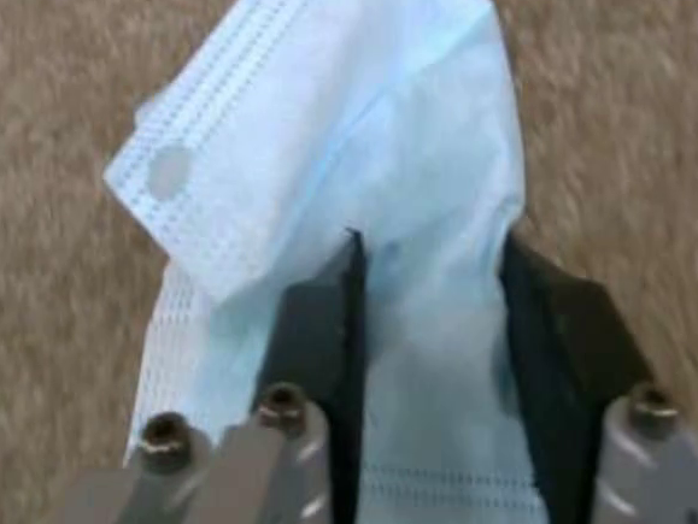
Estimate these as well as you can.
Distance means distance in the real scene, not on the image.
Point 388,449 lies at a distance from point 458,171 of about 5 centimetres.
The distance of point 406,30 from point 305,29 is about 2 centimetres.
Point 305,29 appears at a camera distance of 13 centimetres.
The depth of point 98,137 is 18 centimetres.
